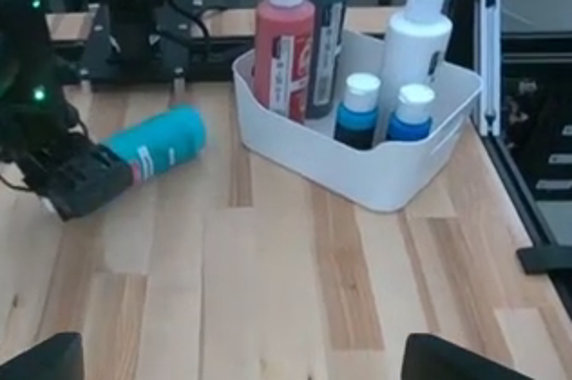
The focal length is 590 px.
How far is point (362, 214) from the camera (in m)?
0.520
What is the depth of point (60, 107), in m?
0.437
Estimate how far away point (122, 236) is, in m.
0.513
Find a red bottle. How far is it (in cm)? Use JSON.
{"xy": [285, 11], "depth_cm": 48.3}
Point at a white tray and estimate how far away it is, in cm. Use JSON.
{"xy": [382, 174], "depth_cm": 48.6}
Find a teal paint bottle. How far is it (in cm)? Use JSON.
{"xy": [160, 143], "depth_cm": 52.4}
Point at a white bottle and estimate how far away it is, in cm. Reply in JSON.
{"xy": [419, 33], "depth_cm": 45.2}
